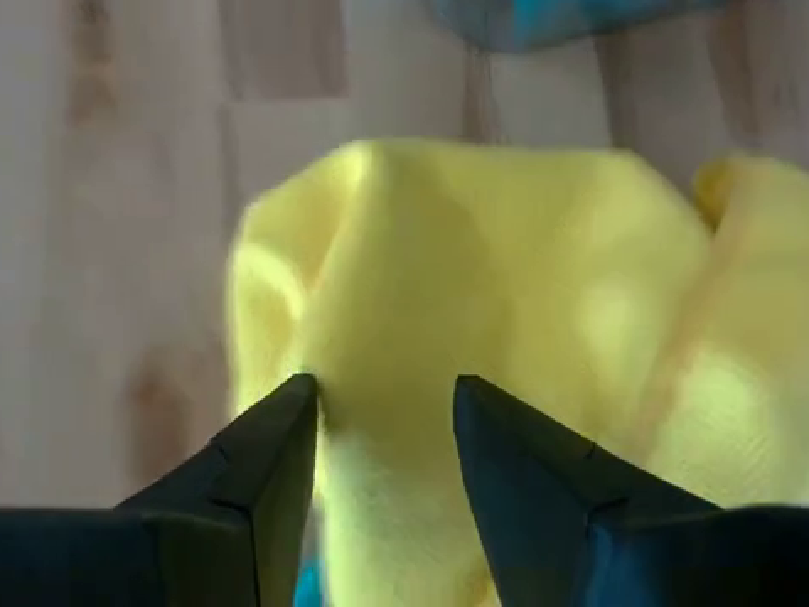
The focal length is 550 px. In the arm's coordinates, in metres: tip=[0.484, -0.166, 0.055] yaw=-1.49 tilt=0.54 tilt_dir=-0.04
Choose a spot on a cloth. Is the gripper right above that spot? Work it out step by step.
Cloth: pixel (380, 321)
Where the gripper would land: (388, 404)
Error right in the image ≈ -0.002 m
Error up in the image ≈ 0.018 m
Image right, in the arm's axes = (cos(yaw), sin(yaw)) = (cos(-1.49), sin(-1.49)) = (0.081, -0.997)
Image up, in the arm's axes = (-sin(yaw), cos(yaw)) = (0.997, 0.081)
Move = error right × image right + error up × image up = -0.002 × (0.081, -0.997) + 0.018 × (0.997, 0.081) = (0.018, 0.003) m
Goal = tip + move = (0.484, -0.166) + (0.018, 0.003) = (0.502, -0.163) m
Distance to move = √(0.018² + 0.003²) = 0.018 m
Lined up (within 0.02 m)? 0.018 < 0.02, so yes
